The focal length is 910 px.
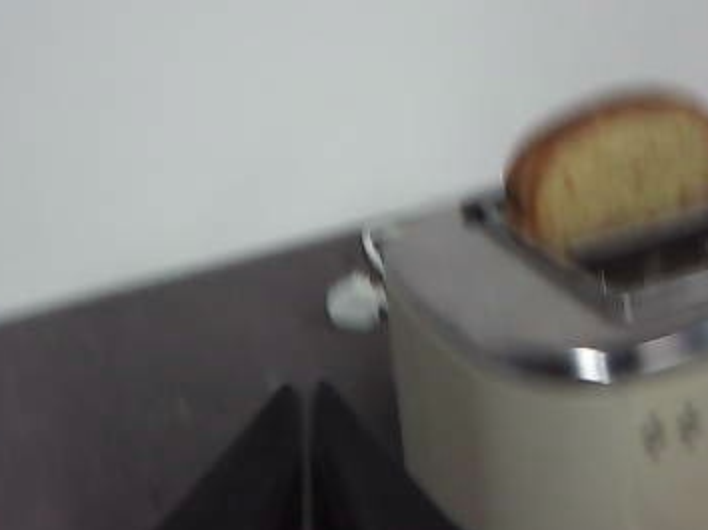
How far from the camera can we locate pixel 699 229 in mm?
397

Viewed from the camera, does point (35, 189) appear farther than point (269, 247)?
No

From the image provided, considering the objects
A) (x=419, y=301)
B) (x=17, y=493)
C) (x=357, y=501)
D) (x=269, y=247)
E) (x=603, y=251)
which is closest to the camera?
(x=357, y=501)

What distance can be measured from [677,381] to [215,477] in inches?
9.83

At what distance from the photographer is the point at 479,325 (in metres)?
0.335

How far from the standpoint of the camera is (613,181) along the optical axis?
403 millimetres

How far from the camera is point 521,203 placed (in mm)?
400

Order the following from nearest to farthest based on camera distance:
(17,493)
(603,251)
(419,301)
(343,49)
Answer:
(419,301) → (603,251) → (17,493) → (343,49)

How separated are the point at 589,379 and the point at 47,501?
0.381m

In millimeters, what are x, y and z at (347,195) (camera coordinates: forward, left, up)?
(831, 6, 64)

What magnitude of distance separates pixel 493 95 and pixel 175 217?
314mm

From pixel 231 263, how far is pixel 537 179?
1.495ft

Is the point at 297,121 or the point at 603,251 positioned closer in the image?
the point at 603,251

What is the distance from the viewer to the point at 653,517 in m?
0.338

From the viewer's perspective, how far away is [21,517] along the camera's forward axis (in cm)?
55.1

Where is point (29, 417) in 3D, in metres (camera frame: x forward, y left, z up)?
(0.638, 0.228, -0.106)

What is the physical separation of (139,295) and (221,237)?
8.8 centimetres

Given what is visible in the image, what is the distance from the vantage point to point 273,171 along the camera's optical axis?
0.795m

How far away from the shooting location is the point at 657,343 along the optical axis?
0.310 meters

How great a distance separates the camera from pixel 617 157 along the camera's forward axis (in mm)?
399

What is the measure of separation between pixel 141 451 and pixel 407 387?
249 mm

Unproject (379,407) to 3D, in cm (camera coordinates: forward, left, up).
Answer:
(60.6, -1.6, -9.3)

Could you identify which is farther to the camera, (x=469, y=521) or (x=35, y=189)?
(x=35, y=189)
